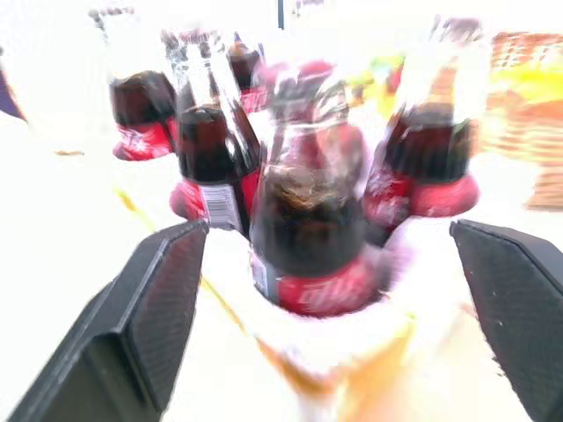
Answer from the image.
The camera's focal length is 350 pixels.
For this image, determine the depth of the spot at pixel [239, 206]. 8.0 inches
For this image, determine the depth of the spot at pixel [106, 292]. 2.5 inches
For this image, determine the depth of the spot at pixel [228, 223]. 8.1 inches
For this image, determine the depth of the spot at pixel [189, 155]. 7.4 inches
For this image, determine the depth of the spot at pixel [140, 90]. 9.3 inches
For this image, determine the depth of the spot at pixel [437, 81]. 6.4 inches
